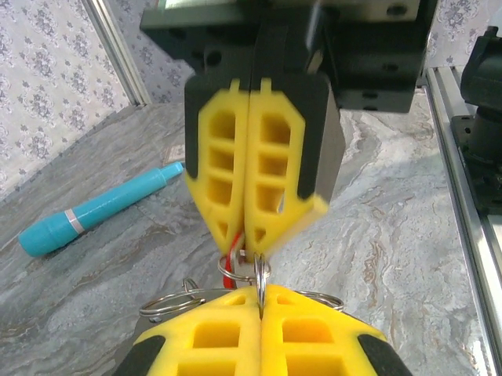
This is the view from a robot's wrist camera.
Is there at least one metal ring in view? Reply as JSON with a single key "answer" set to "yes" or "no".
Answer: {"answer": "yes"}
Tell the distance of the fingers tips to the smooth teal pen at pixel <94, 211>. (Unit: centimetres)
Answer: The smooth teal pen at pixel <94, 211> is 39.9 cm away.
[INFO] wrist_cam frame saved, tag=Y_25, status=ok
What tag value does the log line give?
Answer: The tag is Y_25.
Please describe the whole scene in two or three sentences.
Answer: Two pairs of yellow, ribbed gripper fingers meet near the middle of the view, one from above and one from the bottom edge, with metal rings held around where they meet. A teal marker-like object lies on a grey marbled surface to the left. Behind it is a floral-patterned backdrop, and there are metal rails at the sides.
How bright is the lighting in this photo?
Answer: The scene is brightly and fairly evenly lit.
